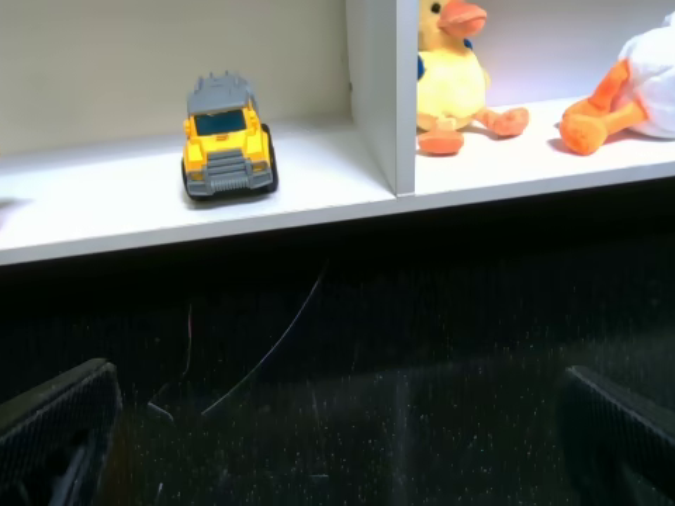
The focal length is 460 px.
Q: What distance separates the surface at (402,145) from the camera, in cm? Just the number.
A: 29.6
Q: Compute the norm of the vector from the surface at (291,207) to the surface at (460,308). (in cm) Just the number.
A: 15.3
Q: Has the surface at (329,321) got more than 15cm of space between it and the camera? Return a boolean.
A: true
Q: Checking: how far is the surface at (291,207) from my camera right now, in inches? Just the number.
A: 12.0
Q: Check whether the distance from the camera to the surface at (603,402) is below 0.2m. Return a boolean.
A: true
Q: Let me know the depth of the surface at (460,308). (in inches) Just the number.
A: 14.0
